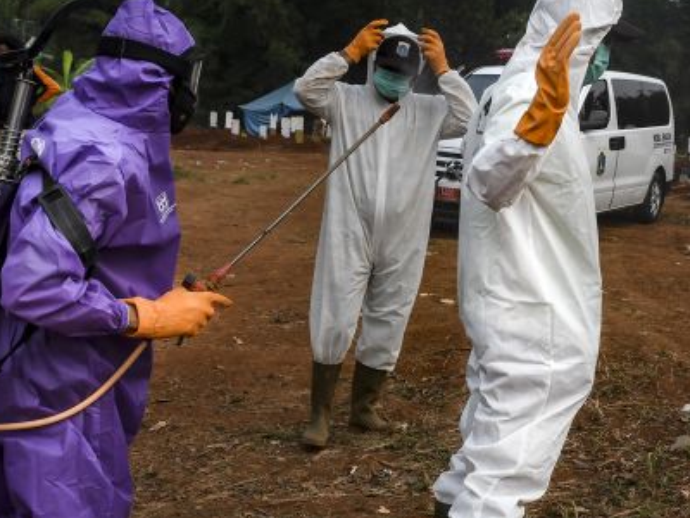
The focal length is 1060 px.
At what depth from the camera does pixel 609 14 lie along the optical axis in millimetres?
3166

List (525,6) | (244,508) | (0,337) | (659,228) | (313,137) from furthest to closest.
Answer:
1. (525,6)
2. (313,137)
3. (659,228)
4. (244,508)
5. (0,337)

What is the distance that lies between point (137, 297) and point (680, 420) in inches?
136

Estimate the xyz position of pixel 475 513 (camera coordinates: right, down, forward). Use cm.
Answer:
(35, 69, 285)

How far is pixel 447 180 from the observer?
10.7m

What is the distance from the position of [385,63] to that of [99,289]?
2.60 metres

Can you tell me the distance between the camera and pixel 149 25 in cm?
276

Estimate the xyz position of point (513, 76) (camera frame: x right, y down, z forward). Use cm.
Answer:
(51, -55, 316)

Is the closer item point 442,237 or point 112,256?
point 112,256

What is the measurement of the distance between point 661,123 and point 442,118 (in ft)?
30.5

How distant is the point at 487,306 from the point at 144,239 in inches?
37.9

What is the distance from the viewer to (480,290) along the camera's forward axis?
302 centimetres

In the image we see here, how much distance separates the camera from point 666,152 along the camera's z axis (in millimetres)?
13639

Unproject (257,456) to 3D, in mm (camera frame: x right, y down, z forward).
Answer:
(-397, 906, 4920)

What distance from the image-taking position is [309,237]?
1141cm

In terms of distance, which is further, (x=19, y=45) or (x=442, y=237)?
(x=442, y=237)

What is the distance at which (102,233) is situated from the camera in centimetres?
262

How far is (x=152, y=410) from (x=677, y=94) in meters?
28.5

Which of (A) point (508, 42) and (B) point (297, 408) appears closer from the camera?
(B) point (297, 408)

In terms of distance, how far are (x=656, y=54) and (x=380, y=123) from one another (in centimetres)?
2926

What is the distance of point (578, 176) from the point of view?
3.03 metres

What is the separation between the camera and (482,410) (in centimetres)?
298

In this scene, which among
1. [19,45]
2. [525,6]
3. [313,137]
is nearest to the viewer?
[19,45]
